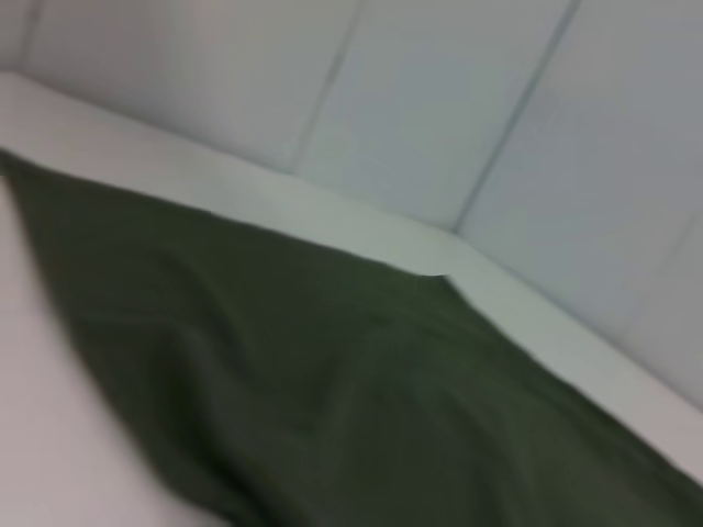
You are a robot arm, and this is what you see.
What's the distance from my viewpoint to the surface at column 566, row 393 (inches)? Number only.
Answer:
25.6
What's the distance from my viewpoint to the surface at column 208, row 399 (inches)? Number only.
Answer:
13.6
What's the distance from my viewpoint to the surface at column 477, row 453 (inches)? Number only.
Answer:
17.2
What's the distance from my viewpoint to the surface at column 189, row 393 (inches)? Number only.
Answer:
13.6
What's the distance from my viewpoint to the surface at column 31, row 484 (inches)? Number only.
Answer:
9.7
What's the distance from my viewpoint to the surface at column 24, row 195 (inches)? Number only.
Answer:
19.5
